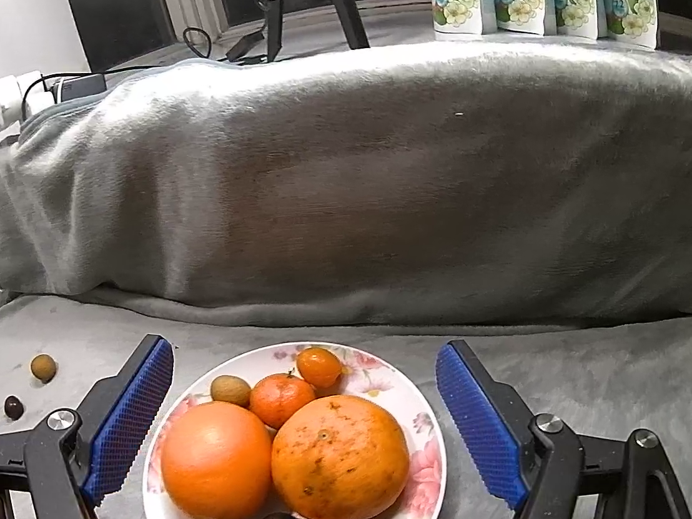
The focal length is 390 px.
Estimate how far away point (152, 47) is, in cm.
85.2
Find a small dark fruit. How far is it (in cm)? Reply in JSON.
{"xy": [14, 408], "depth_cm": 27.1}
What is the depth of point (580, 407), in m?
0.184
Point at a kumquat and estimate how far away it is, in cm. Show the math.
Position in the image: (318, 367)
Endpoints: (302, 349), (337, 385)
Size in pixels = √((337 - 302)² + (385 - 349)²) = 50 px
Physical size ≈ 3.2 cm
Depth = focal length · physical size / size in pixels = 390 · 3.2 / 50 = 25.0 cm
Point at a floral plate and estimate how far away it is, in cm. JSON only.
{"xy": [425, 476], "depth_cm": 16.7}
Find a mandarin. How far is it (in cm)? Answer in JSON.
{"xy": [282, 398], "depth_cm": 21.3}
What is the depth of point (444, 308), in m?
0.271
